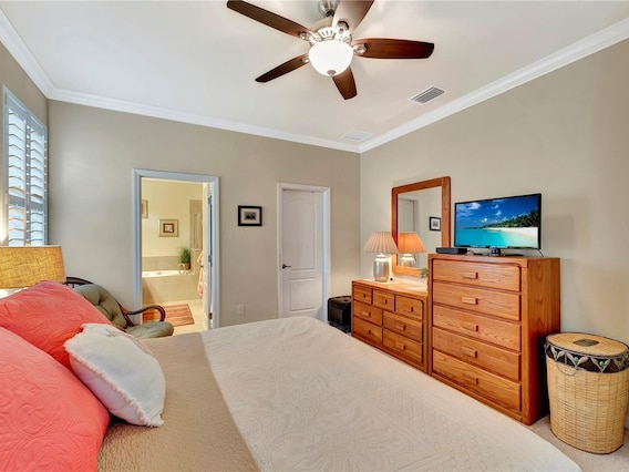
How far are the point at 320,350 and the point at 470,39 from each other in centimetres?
232

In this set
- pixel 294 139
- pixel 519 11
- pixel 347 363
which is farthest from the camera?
pixel 294 139

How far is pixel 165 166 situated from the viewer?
3468 mm

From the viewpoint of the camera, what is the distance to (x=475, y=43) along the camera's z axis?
7.01ft

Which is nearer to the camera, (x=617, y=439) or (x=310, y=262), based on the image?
(x=617, y=439)

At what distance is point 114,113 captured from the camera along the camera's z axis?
3247 mm

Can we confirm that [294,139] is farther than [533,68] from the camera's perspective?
Yes

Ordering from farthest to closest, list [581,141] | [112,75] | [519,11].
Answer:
[112,75], [581,141], [519,11]

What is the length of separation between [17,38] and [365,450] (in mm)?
3248

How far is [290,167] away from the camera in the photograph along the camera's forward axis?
4155 millimetres

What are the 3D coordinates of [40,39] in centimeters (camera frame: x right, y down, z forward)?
(-194, -139, 225)

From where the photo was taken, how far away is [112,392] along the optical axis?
0.98 meters

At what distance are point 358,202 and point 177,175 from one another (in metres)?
2.50

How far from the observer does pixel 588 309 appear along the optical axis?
2.12 metres

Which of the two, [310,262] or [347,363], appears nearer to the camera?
[347,363]

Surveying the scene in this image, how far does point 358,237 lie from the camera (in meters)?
4.66

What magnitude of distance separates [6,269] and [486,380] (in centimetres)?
313

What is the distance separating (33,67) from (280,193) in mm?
2505

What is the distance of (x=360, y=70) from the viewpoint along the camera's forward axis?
2.53m

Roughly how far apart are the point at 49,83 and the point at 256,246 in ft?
8.15

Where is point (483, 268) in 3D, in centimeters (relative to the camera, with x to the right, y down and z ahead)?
(133, 26, 233)

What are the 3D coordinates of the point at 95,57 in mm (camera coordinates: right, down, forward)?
(-1687, -1386, 2444)

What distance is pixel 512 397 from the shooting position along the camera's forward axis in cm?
214
